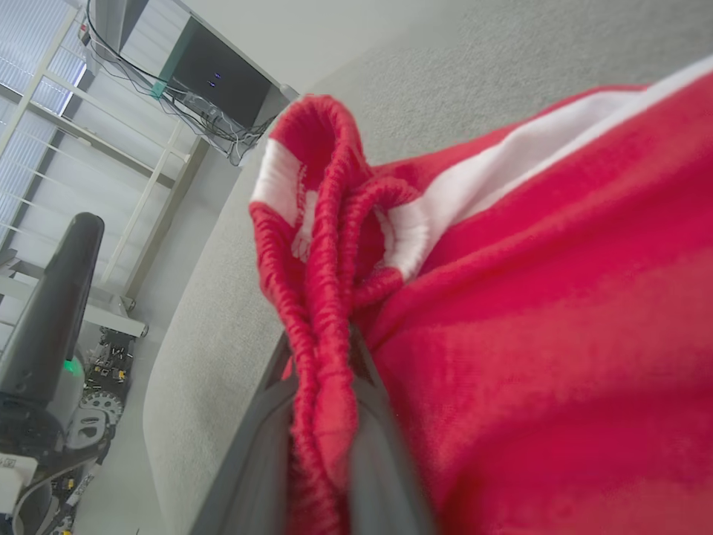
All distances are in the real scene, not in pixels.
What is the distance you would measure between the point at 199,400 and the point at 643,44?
32.5cm

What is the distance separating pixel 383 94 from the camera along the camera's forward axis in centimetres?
28.3

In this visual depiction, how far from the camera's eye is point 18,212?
1990 mm

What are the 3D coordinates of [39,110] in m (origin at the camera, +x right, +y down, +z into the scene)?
(-1.916, -0.964, 2.030)

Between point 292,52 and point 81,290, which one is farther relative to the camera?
point 292,52

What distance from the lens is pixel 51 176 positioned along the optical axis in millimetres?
2117

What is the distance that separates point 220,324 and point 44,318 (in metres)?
0.18

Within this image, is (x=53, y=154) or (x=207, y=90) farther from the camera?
(x=53, y=154)

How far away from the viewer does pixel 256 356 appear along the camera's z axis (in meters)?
0.23

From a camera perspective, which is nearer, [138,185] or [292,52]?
[292,52]

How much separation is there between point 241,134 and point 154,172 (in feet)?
3.52

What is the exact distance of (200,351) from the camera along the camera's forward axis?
315 mm

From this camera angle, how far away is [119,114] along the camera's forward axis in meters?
2.32

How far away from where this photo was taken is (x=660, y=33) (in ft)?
0.46

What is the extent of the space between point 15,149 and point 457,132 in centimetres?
281.5

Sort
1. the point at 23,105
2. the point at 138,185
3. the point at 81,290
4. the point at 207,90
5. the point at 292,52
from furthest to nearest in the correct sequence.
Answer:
the point at 138,185 > the point at 23,105 > the point at 207,90 > the point at 292,52 > the point at 81,290

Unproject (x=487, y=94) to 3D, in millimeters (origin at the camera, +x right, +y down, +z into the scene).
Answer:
(63, -84, 193)

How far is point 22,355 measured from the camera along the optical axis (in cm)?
12.5

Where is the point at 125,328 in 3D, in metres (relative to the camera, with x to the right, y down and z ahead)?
(-1.289, 0.332, 1.876)

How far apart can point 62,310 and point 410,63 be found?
269 mm

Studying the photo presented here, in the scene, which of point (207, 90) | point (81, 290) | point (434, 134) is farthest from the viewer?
point (207, 90)

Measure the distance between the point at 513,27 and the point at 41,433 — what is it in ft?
0.97

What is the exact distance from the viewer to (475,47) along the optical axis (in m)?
0.23
